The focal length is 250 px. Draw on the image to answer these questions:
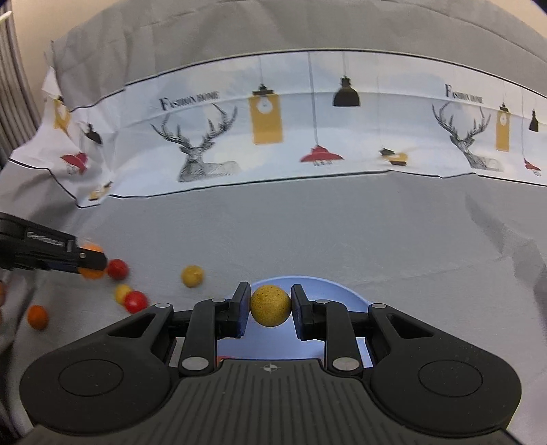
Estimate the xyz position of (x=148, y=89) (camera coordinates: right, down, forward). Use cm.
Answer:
(-26.1, -30.0, 44.6)

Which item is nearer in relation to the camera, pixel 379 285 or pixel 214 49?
pixel 379 285

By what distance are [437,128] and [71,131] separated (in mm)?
815

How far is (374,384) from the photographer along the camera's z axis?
0.157 feet

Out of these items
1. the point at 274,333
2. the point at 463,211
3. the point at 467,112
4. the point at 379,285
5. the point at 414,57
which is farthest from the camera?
the point at 467,112

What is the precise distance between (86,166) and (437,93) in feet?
2.609

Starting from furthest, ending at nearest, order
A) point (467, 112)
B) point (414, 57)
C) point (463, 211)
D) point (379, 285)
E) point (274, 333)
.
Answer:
point (467, 112)
point (414, 57)
point (463, 211)
point (379, 285)
point (274, 333)

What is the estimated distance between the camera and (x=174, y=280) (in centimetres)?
31.9

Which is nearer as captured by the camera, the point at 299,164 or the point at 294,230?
the point at 294,230

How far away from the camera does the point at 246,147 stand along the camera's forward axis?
51.1 cm

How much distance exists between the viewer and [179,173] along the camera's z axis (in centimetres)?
48.9

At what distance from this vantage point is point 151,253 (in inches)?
13.87

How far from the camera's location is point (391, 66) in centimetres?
40.6

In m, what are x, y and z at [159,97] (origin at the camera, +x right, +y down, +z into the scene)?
(-0.236, -0.282, 0.461)

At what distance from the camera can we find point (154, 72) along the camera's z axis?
1.400ft

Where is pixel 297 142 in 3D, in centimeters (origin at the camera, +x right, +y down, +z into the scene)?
(5.6, -17.7, 50.2)

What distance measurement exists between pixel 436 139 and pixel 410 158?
0.150 m

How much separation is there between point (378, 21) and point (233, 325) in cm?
57.5

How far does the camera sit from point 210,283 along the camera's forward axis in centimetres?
31.3

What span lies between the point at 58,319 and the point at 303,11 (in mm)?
686

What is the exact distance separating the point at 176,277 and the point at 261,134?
0.343 metres

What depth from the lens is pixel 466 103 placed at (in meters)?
0.414

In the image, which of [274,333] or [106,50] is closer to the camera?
[274,333]
